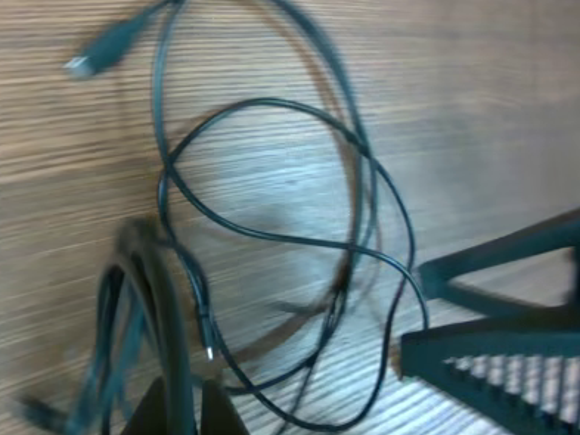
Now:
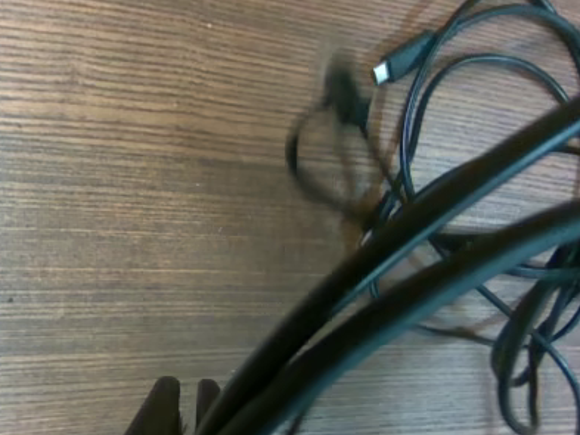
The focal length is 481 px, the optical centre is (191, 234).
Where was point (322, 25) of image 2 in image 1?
[2, 33]
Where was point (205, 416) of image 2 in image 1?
on the gripper
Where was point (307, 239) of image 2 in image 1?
[60, 247]
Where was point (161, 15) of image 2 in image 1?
out of view
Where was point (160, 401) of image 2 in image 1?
on the gripper
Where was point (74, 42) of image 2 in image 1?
out of view
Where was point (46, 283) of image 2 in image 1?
out of view
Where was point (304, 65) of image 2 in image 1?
out of view
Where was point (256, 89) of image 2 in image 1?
out of view
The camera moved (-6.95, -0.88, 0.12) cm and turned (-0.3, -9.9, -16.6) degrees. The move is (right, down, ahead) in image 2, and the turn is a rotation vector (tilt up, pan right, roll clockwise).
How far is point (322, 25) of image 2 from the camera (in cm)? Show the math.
Same point in image 1: (2, 33)
Lens distortion: small
With the camera's turn undone = (2, 33) rotated by (0.3, 9.9, 16.6) degrees = (153, 6)
Disparity in x = 153 − 322 = -169 px
Pixels from centre = 153 − 191 = -38 px
Depth = (focal length × move right − pixels from centre × move ahead) ÷ disparity = (481 × (-6.95) − (-38) × 0.12) ÷ (-169) = (-3342.95 − (-4.56)) ÷ (-169) = -3338.39 ÷ (-169) = 19.8 cm
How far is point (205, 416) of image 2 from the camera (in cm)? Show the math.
Same point in image 1: it moves with the camera, so can't triangulate
Estimated depth ≈ 7.5 cm
